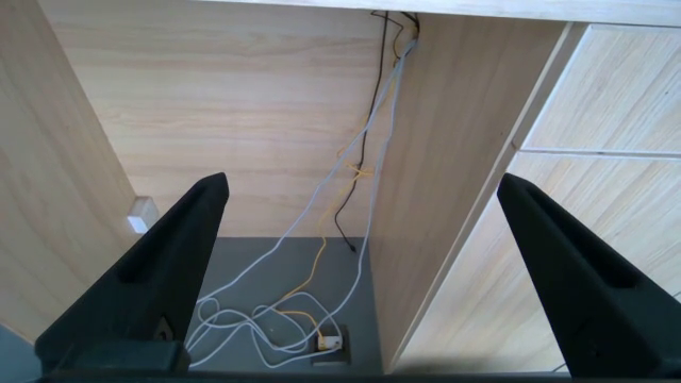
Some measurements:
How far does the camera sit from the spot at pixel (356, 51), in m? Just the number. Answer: 0.727
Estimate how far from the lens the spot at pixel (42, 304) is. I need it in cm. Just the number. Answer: 66.5
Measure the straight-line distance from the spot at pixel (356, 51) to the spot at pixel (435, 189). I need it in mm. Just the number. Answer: 352
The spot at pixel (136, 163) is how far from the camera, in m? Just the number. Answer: 0.921
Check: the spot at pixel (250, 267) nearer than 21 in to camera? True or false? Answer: false
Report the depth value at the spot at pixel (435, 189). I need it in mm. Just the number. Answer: 567
